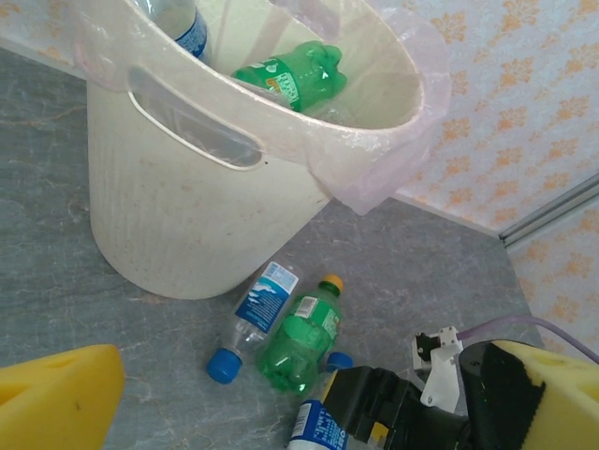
[request] Hmm, which would you say is smaller in real life, the blue-capped bottle at [265, 302] or the blue cap at [223, 366]?
[reply] The blue cap.
[request] State whether the yellow cap at [331, 278] lies to the right or left of the blue cap at [223, 366] as seen in the image.
[reply] Right.
[request] To reach the green bottle at [304, 74] in this image, which way should the blue-capped bottle at [265, 302] go vertically?
[reply] Up.
[request] What vertical direction in the picture is the blue cap at [223, 366] from the green bottle at [304, 74], up or down?
[reply] Down.
[request] If the yellow cap at [331, 278] had to go to where the green bottle at [304, 74] is, what would the move be in the camera's left/right, up/down and forward/back directions?
[reply] 40 mm left, 211 mm up, 144 mm back.
